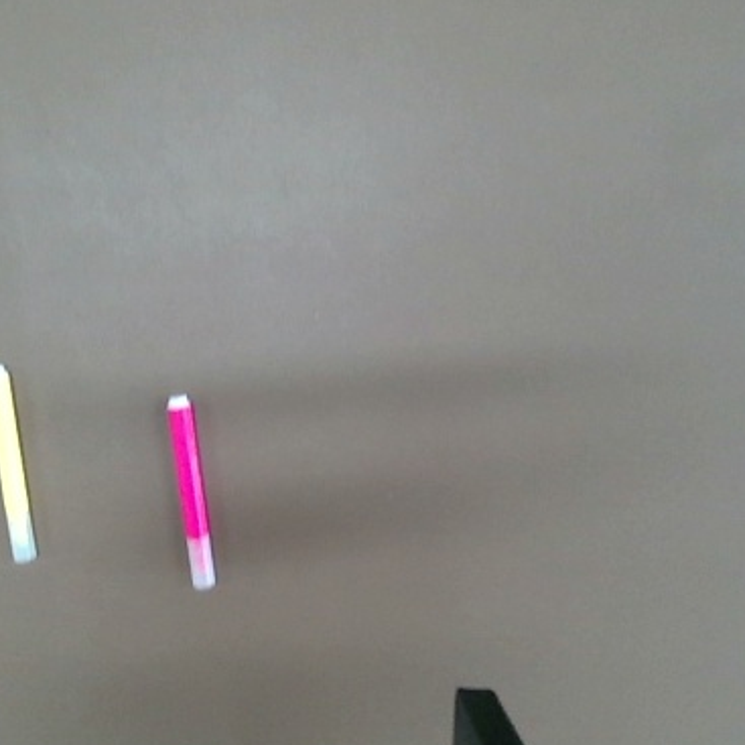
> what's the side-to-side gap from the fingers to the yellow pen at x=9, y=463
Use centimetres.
Left 16.8 centimetres
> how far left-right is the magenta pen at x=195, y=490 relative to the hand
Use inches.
Left 1.7 inches
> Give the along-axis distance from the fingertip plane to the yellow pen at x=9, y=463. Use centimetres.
Roughly 36.3 centimetres
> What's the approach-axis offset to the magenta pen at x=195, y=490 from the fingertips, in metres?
Roughly 0.363 metres
